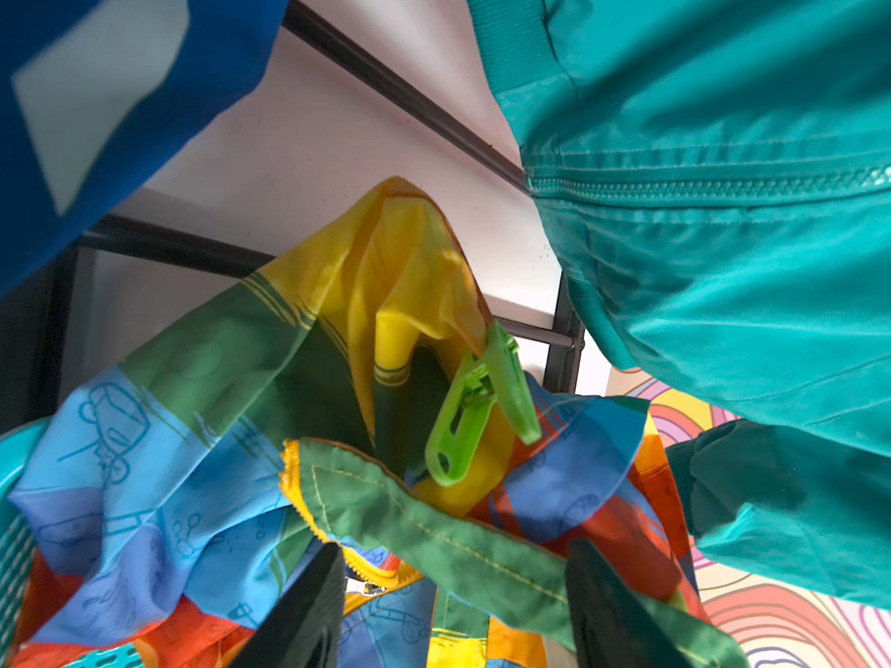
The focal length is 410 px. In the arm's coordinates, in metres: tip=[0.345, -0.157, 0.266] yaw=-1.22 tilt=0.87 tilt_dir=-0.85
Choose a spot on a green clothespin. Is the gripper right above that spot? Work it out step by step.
Green clothespin: at (495, 370)
Spot straight below the gripper: (317, 472)
Error right in the image ≈ 0.030 m
Error up in the image ≈ 0.037 m
Image right, in the arm's axes = (cos(yaw), sin(yaw)) = (cos(-1.22), sin(-1.22)) = (0.344, -0.939)
Image up, in the arm's axes = (-sin(yaw), cos(yaw)) = (0.939, 0.344)
Move = error right · image right + error up · image up = 0.030 · (0.344, -0.939) + 0.037 · (0.939, 0.344) = (0.045, -0.015) m
Target = tip + move = (0.345, -0.157) + (0.045, -0.015) = (0.390, -0.172) m
Length of the move = √(0.045² + (-0.015)²) = 0.047 m
Lined up (within 0.02 m)? 0.047 ≥ 0.02, so no
